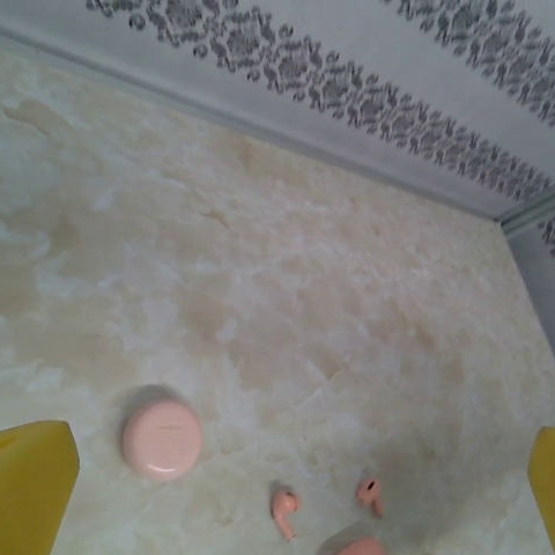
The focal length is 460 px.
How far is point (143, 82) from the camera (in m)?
0.430
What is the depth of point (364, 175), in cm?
62.6
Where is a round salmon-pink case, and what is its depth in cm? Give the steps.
Location: (162, 436)
Edge pixels: (133, 410), (191, 468)
Apparent span = √((191 − 133)² + (468 − 410)²) = 82 px
Physical span ≈ 5.1 cm
Distance from the camera = focal length × physical span / apparent span = 460 × 5.1 / 82 = 28.6 cm
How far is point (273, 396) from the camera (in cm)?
36.3
